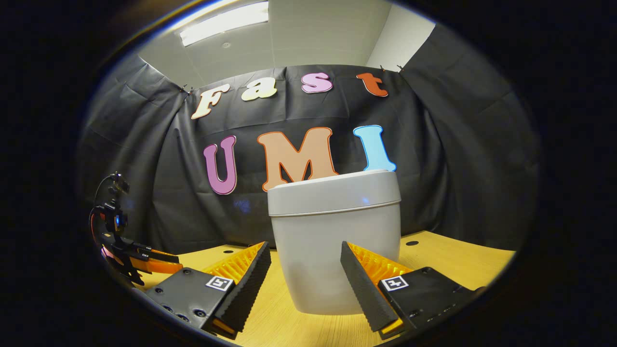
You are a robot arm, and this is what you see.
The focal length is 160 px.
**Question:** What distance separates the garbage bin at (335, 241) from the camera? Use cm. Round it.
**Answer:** 18 centimetres

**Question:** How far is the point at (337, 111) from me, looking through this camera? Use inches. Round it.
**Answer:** 28 inches

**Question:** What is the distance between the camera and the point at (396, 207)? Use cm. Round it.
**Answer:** 18 centimetres

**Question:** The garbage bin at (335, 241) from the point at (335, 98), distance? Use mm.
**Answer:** 824 millimetres

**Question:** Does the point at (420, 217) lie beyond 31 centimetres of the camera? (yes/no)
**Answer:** Yes

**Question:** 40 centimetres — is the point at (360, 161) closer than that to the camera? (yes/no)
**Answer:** No

